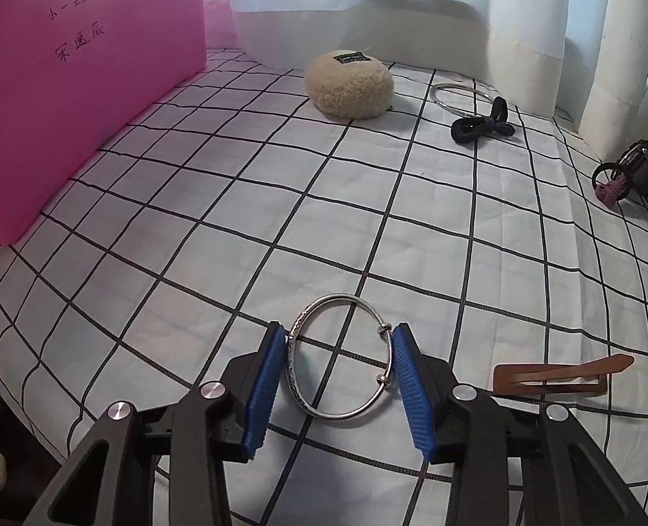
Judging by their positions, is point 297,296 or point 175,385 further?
point 297,296

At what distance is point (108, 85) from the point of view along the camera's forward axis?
19.4 cm

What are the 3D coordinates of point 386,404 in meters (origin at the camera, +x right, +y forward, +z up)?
(0.024, 0.115, -0.055)

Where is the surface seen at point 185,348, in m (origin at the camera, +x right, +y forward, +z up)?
(-0.061, 0.128, -0.037)

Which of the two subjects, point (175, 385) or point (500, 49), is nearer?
point (175, 385)

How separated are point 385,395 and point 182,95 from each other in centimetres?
31.6

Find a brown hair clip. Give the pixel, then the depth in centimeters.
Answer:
(554, 374), 10.7 centimeters

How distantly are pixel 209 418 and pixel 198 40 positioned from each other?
0.369 meters

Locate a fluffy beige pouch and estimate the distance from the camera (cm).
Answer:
[350,84], 20.1 cm

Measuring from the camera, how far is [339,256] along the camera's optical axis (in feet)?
0.508

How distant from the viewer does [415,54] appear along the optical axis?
298 millimetres

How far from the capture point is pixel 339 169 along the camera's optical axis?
0.193 m

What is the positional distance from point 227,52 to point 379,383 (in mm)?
431

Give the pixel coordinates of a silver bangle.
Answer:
(314, 315)

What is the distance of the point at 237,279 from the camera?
0.149 metres

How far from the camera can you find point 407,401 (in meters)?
0.094

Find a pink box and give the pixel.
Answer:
(52, 90)

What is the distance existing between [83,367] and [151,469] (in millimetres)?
92

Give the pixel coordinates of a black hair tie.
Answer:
[483, 127]

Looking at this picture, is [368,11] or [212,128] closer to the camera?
[212,128]

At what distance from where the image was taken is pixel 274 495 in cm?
9.3

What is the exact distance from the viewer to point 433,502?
0.089m
